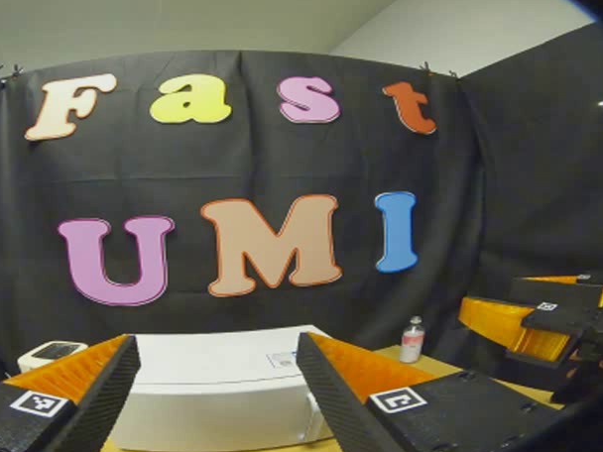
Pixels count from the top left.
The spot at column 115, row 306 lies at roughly 54 cm from the camera.
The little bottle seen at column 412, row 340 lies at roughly 63 cm from the camera.
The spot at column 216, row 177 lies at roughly 61 cm from the camera.
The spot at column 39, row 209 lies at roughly 49 cm from the camera.
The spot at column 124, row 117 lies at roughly 56 cm from the camera.
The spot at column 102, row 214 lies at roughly 54 cm from the camera.
